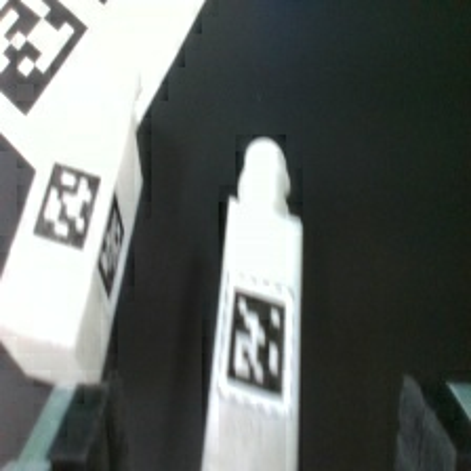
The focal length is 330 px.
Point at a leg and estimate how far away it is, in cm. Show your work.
Location: (261, 284)
Edges: (220, 305), (300, 307)
Size in the image = sqrt((300 - 220)^2 + (307 - 305)^2) = 80 px
True size: about 3.0 cm
Depth = focal length * true size / size in the image = 330 * 3.0 / 80 = 12.4 cm
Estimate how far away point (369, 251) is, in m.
0.169
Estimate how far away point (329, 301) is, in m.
0.159
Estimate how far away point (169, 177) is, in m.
0.171
